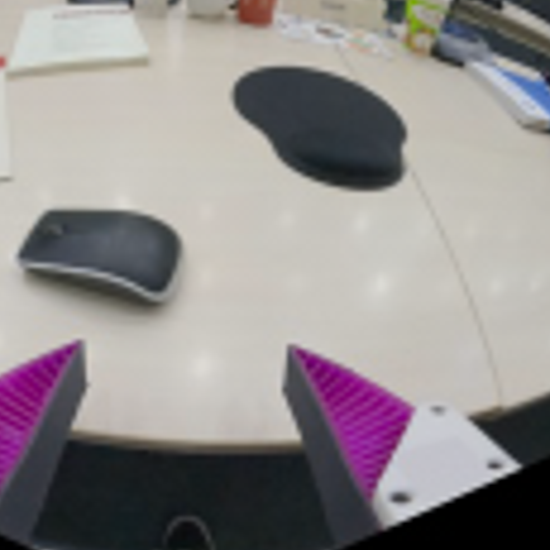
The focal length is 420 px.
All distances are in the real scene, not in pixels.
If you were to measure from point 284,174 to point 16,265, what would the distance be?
0.774 feet

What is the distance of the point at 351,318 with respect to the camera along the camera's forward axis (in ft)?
0.938

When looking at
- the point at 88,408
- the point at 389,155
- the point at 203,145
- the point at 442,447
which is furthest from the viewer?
the point at 389,155

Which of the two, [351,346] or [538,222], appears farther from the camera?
[538,222]

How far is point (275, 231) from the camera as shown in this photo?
1.050 feet

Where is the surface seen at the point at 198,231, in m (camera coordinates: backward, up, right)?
(-0.303, 0.031, -0.056)

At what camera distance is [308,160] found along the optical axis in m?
0.376

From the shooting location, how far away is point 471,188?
1.400 ft

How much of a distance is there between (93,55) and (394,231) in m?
0.406

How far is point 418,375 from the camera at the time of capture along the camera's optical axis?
0.880ft

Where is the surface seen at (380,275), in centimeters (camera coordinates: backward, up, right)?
(-31.6, -0.2, 8.1)

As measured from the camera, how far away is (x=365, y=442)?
109 mm

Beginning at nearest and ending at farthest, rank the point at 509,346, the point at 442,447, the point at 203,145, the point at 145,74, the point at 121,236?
1. the point at 442,447
2. the point at 121,236
3. the point at 509,346
4. the point at 203,145
5. the point at 145,74

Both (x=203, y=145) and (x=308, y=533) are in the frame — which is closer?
(x=203, y=145)

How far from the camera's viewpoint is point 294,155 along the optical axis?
37.9 cm

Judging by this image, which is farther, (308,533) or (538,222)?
(308,533)

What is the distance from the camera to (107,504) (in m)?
0.789

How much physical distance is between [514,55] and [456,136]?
9.450ft

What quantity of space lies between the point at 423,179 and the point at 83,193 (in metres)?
0.329

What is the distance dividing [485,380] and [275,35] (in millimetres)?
582

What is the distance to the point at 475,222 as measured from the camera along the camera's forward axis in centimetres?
38.9

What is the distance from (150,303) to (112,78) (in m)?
0.309

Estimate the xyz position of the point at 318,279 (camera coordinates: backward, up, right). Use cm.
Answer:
(-30.1, -0.4, 3.1)
